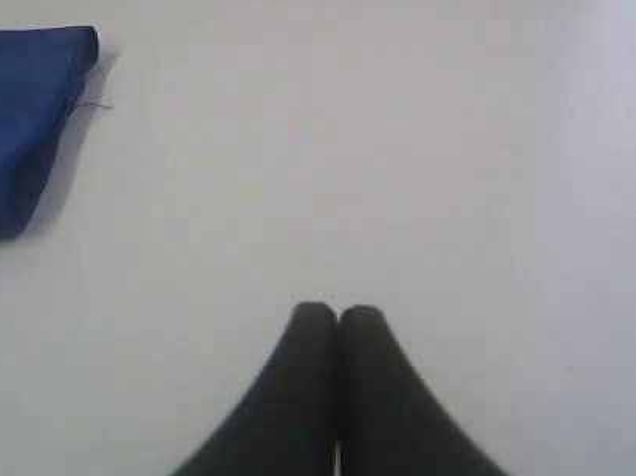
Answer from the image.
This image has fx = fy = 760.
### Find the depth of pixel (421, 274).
That's 13.8 inches.

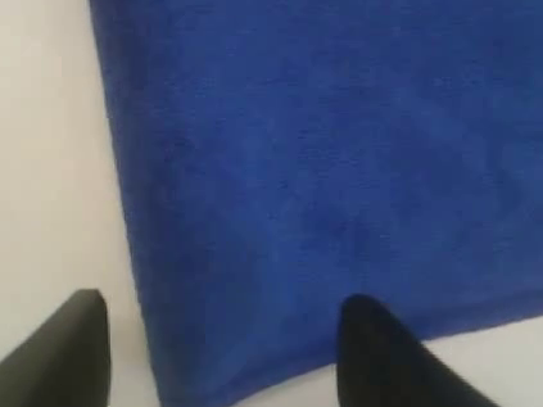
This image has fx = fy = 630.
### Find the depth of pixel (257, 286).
That's 5.8 inches.

